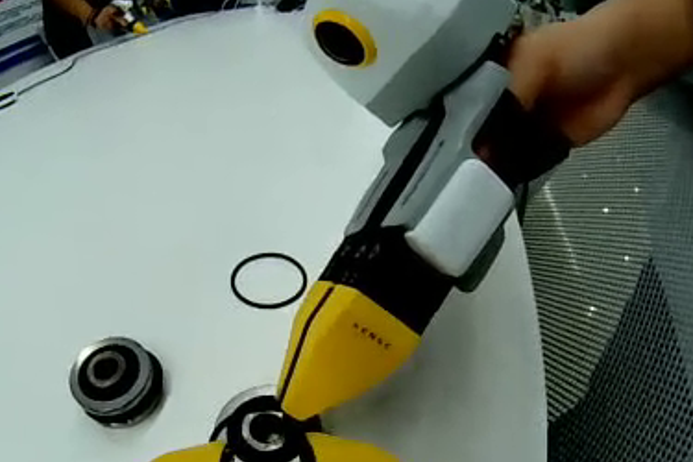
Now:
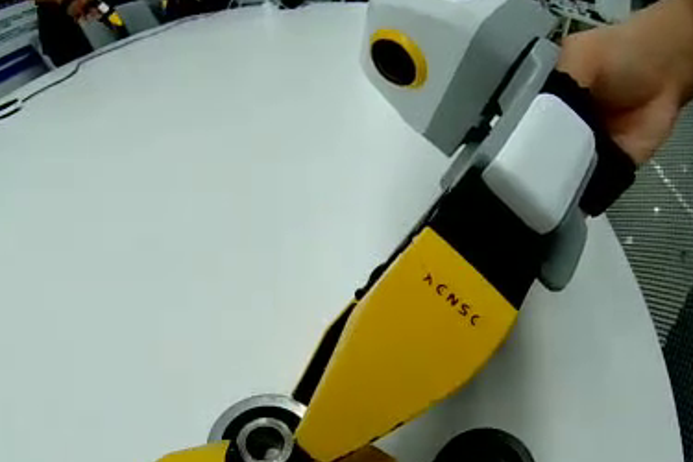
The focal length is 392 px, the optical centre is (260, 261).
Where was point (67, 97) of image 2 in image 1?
[64, 90]
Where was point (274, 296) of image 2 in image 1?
[166, 270]
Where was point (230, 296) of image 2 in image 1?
[134, 269]
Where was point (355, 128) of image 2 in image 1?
[288, 132]
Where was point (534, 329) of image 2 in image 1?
hidden
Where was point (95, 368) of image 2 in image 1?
[29, 317]
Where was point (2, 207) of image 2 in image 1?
out of view
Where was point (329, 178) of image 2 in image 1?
[246, 176]
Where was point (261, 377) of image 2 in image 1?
[138, 330]
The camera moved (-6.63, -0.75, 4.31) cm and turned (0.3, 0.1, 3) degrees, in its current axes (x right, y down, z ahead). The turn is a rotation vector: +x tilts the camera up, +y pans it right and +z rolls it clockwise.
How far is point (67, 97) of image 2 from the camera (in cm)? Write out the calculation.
Same point in image 1: (64, 90)
Lens distortion: too large to triangulate
Depth ≈ 63.2 cm
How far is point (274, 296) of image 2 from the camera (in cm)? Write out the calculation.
Same point in image 1: (166, 270)
Lens distortion: small
Without the rotation = (166, 270) rotated by (-0.3, -0.1, -3) degrees = (166, 277)
Shift in x = 166 - 274 = -108 px
Pixels from centre = 166 - 260 = -94 px
Depth = (focal length × move right - pixels from centre × move ahead) / shift = (392 × (-6.63) - (-94) × 4.31) / (-108) = (-2598.96 - (-405.14)) / (-108) = -2193.82 / (-108) = 20.3 cm
